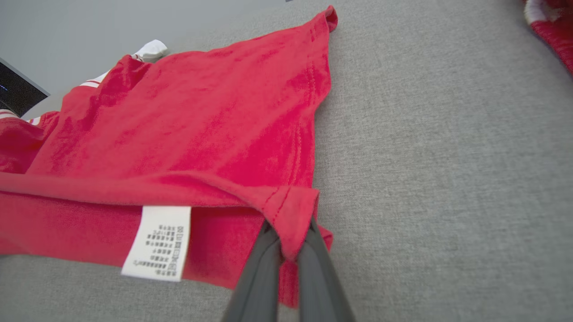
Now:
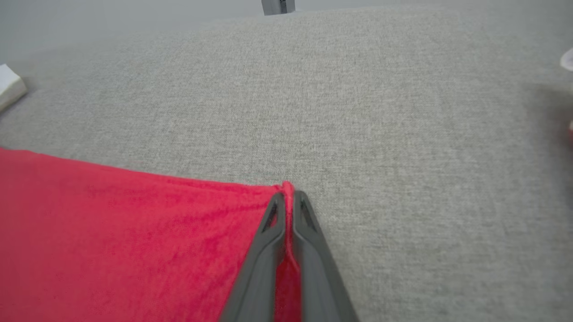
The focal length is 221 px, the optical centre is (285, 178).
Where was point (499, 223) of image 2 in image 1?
[479, 38]
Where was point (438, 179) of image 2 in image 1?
[442, 30]
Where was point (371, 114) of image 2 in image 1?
[396, 15]
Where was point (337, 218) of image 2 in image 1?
[390, 55]
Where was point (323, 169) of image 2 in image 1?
[375, 41]
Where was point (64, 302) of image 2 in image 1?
[248, 120]
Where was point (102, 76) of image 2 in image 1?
[208, 44]
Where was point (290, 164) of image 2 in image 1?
[355, 44]
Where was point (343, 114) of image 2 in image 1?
[379, 19]
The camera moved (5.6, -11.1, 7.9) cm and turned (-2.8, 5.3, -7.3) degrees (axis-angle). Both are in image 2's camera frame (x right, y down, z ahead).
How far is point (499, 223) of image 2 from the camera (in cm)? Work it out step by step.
Same point in image 1: (479, 38)
Lens distortion: too large to triangulate
Depth ≈ 8.5 cm
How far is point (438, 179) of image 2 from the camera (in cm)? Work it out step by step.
Same point in image 1: (442, 30)
Lens distortion: small
Without the rotation = (442, 30) rotated by (2.8, -5.3, 7.3) degrees = (434, 43)
Disparity in y = 43 - 179 = -136 px
Pixels from centre = 43 - 178 = -135 px
Depth = (focal length * move down - pixels from centre * move ahead) / disparity = (221 * (-11.1) - (-135) * 7.9) / (-136) = (-2453.1 - (-1066.5)) / (-136) = -1386.6 / (-136) = 10.2 cm
